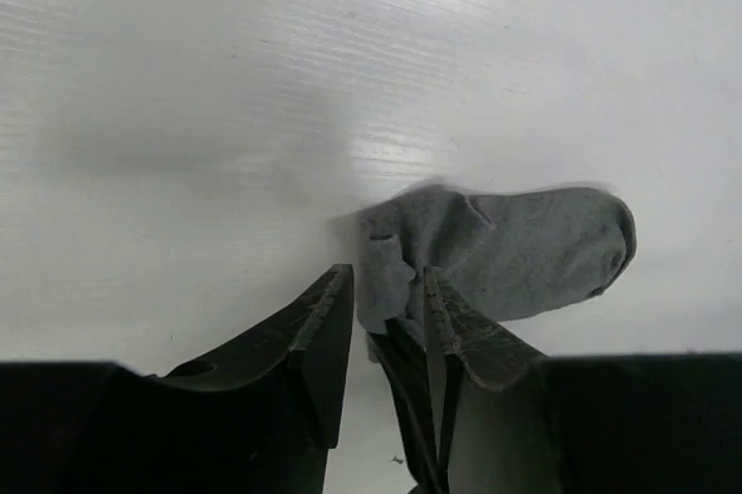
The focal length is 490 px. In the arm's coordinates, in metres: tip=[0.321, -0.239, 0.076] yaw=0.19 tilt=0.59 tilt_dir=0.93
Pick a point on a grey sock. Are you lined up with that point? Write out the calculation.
Grey sock: at (523, 257)
Where the gripper would land: (321, 192)
Gap right in the image ≈ 0.107 m
Gap up in the image ≈ -0.061 m
Image right, in the arm's axes = (cos(yaw), sin(yaw)) = (cos(0.19), sin(0.19)) = (0.982, 0.189)
Image up, in the arm's axes = (-sin(yaw), cos(yaw)) = (-0.189, 0.982)
Move = gap right · image right + gap up · image up = 0.107 · (0.982, 0.189) + (-0.061) · (-0.189, 0.982) = (0.117, -0.040) m
New position = tip + move = (0.321, -0.239) + (0.117, -0.040) = (0.438, -0.279) m
Length of the move = √(0.117² + (-0.040)²) = 0.124 m
Lined up (within 0.02 m)? 0.124 ≥ 0.02, so no
